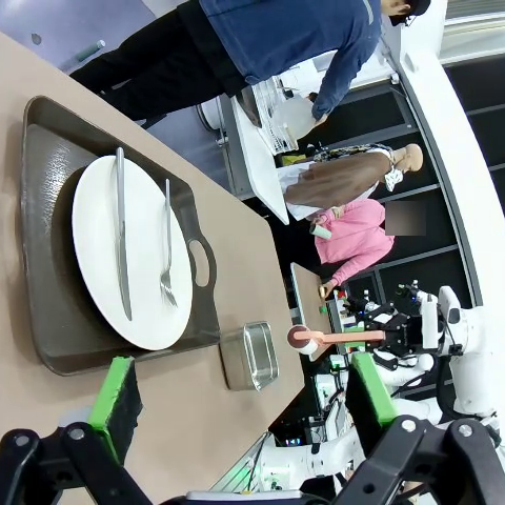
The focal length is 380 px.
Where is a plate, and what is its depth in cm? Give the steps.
Position in the image: (133, 254)
Edge pixels: (95, 161), (169, 346)
Size in the image = sqrt((169 - 95)^2 + (346 - 161)^2) = 199 px
Real size: about 24.9 cm
Depth = focal length * real size / size in the image = 380 * 24.9 / 199 = 47.5 cm
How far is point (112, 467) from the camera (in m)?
0.083
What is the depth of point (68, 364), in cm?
32.8
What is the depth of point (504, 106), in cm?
360.5
